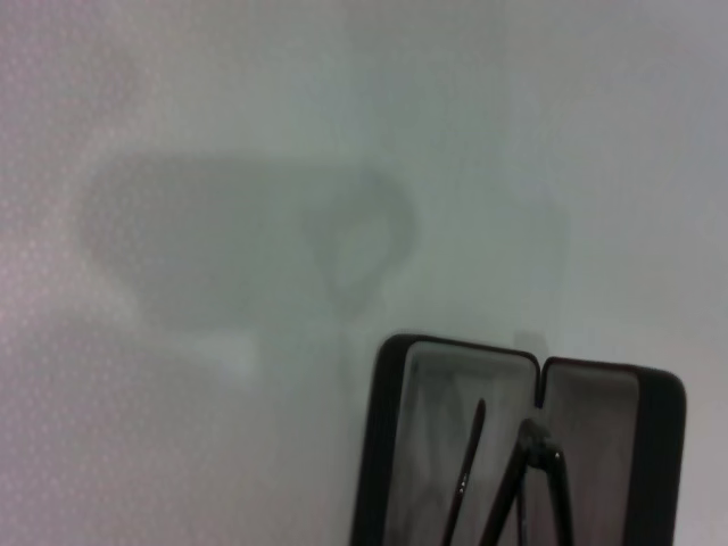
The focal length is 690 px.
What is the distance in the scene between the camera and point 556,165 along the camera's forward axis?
275mm

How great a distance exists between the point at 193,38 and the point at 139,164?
38mm

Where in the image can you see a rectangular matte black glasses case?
(598, 447)

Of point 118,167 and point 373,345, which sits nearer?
point 118,167

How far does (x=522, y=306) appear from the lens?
0.865 ft

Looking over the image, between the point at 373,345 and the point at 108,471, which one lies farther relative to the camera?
the point at 373,345

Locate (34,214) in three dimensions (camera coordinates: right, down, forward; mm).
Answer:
(-79, -14, 163)

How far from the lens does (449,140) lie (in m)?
0.240

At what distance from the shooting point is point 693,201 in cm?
33.3

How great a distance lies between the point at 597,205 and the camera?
292mm

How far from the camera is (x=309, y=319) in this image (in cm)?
20.8

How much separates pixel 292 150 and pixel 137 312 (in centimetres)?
6.4

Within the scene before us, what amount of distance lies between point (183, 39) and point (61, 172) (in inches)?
1.89

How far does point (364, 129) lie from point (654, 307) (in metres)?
0.174

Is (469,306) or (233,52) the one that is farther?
(469,306)

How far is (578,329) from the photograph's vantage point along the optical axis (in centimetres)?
28.4

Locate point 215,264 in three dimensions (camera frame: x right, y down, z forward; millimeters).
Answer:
(-43, -3, 189)

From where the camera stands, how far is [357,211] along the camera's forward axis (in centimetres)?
21.7
